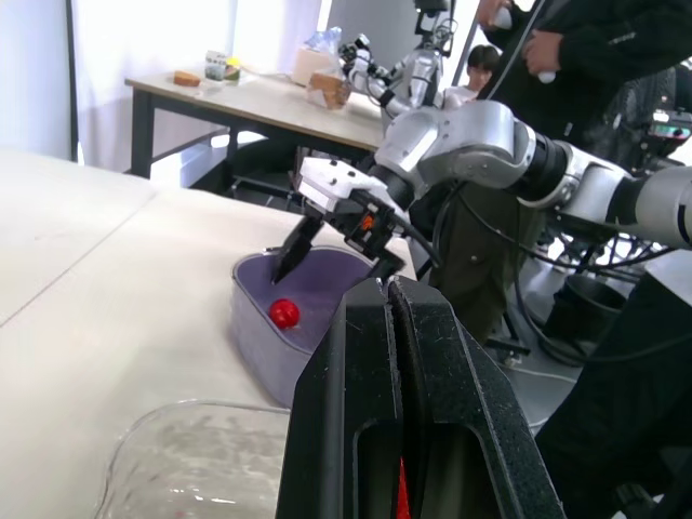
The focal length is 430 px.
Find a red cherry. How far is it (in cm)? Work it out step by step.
Pixel: (284, 314)
Edge pixels: (273, 302), (295, 324)
Span in the image = √((295 - 273)² + (324 - 302)²) = 31 px
Physical span ≈ 2.9 cm
Distance from the camera = focal length · physical span / span in the image = 430 · 2.9 / 31 = 40.2 cm
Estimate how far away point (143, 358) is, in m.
0.355
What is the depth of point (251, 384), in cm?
35.5
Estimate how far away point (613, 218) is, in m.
0.354
